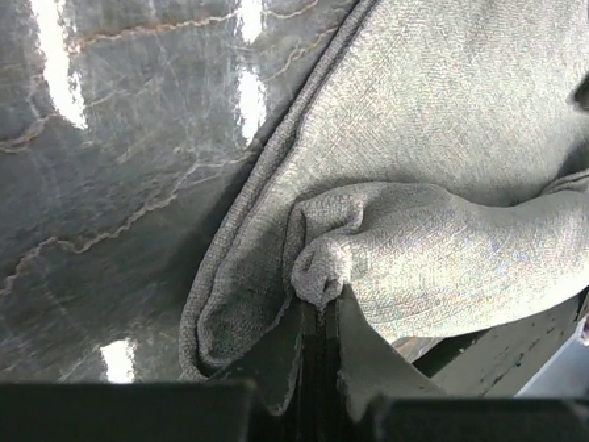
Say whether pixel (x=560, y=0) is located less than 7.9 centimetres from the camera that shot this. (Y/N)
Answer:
N.
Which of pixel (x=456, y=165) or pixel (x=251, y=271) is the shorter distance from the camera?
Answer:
Pixel (x=251, y=271).
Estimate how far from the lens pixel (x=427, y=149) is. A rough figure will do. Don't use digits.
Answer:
Seventeen centimetres.
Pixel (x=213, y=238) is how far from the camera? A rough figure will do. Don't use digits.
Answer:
Thirteen centimetres.
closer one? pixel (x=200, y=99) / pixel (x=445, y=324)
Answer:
Pixel (x=200, y=99).
